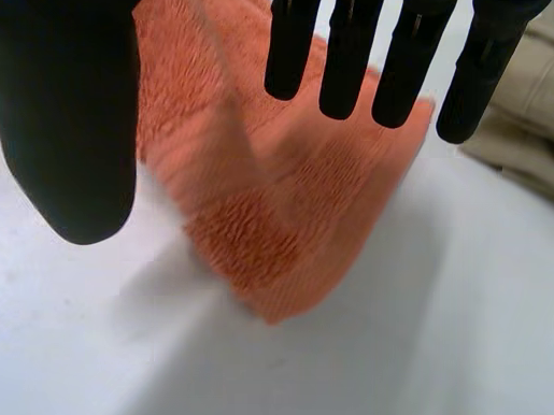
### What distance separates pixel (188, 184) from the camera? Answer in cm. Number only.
18.0

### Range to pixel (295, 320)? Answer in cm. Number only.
17.4

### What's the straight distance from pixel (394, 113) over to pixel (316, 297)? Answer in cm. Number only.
8.0

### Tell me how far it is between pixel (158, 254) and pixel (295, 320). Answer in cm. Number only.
6.4

